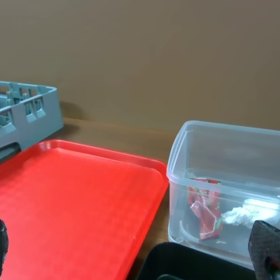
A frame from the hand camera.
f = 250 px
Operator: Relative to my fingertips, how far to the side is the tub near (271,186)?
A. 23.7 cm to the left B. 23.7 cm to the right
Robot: B
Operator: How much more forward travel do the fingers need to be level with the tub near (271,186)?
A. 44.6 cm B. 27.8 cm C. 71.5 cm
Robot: B
